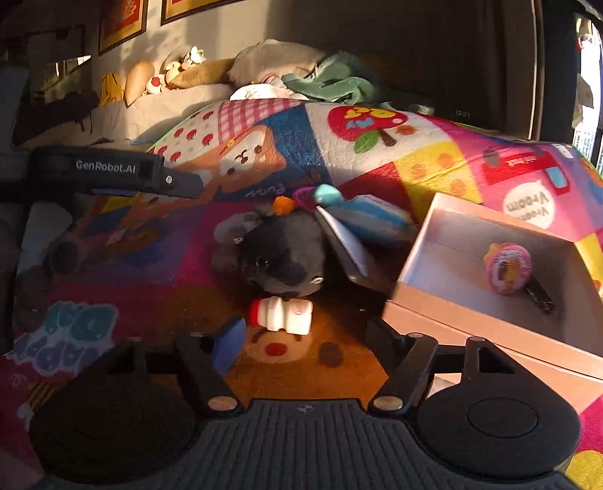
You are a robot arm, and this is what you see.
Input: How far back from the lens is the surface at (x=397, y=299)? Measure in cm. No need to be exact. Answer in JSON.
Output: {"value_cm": 17}
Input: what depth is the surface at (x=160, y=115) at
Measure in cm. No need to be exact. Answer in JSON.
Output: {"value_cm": 124}
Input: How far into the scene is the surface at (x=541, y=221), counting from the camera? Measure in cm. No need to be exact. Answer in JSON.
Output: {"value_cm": 28}
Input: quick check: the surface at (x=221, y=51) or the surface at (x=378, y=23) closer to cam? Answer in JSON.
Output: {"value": "surface at (x=378, y=23)"}
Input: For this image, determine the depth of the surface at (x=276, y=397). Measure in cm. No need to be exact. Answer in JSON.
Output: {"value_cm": 17}
